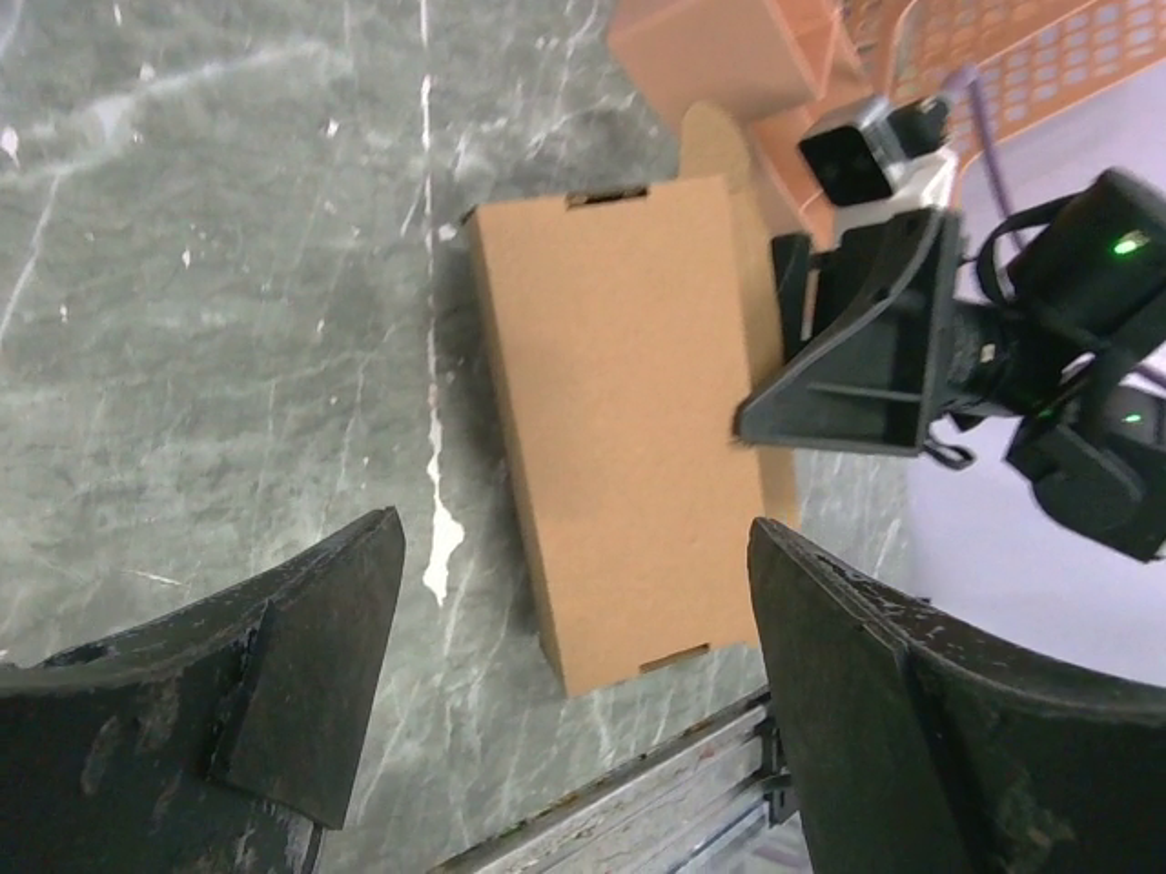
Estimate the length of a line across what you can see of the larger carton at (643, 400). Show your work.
Physical span ≈ 17.6 cm
Opposite edges: (607, 196), (690, 655)
Span in pixels = sqrt((690 - 607)^2 + (655 - 196)^2) = 466 px
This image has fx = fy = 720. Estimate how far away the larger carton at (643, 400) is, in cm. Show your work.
Distance = focal length * physical span / span in pixels = 720 * 17.6 / 466 = 27.2 cm
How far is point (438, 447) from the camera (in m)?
0.29
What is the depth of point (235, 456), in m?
0.23
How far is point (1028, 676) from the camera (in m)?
0.08
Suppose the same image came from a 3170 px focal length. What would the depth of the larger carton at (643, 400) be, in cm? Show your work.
Distance = focal length * physical span / span in pixels = 3170 * 17.6 / 466 = 119.7 cm
